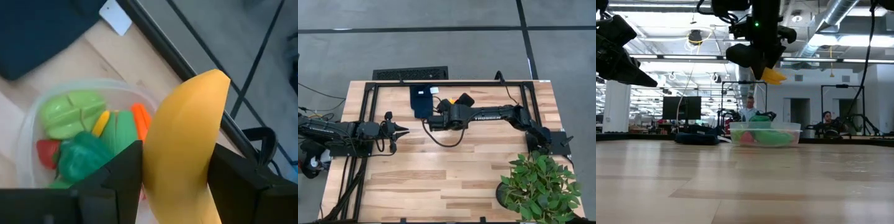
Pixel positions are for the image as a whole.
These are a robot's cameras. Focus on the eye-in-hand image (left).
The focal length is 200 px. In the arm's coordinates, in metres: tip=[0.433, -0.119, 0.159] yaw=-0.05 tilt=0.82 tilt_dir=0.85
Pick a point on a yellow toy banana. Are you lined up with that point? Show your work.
Yellow toy banana: at (185, 137)
Where the gripper would land, going straight down: (106, 155)
Error right in the picture ~ -0.014 m (as if seen from straight overhead; perspective puts the point's pixel right of the landing spot)
Error up in the picture ~ 0.001 m
Picture right, in the arm's axes = (cos(yaw), sin(yaw)) = (cos(-0.05), sin(-0.05)) = (0.999, -0.050)
Picture up, in the arm's axes = (-sin(yaw), cos(yaw)) = (0.050, 0.999)
Move = error right * picture right + error up * picture up = -0.014 * (0.999, -0.050) + 0.001 * (0.050, 0.999) = (-0.014, 0.002) m
Target = tip + move = (0.433, -0.119) + (-0.014, 0.002) = (0.419, -0.117) m
Distance to move = sqrt((-0.014)**2 + 0.002**2) = 0.014 m
Lined up (within 0.02 m)? 0.014 < 0.02, so yes
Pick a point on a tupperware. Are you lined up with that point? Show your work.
Tupperware: at (25, 140)
Where the gripper would land, going straight down: (106, 155)
Error right in the picture ~ -0.067 m
Error up in the picture ~ 0.013 m
Picture right, in the arm's axes = (cos(yaw), sin(yaw)) = (cos(-0.05), sin(-0.05)) = (0.999, -0.050)
Picture up, in the arm's axes = (-sin(yaw), cos(yaw)) = (0.050, 0.999)
Move = error right * picture right + error up * picture up = -0.067 * (0.999, -0.050) + 0.013 * (0.050, 0.999) = (-0.066, 0.016) m
Target = tip + move = (0.433, -0.119) + (-0.066, 0.016) = (0.367, -0.103) m
Distance to move = sqrt((-0.066)**2 + 0.016**2) = 0.068 m
Lined up (within 0.02 m)? 0.068 >= 0.02, so no
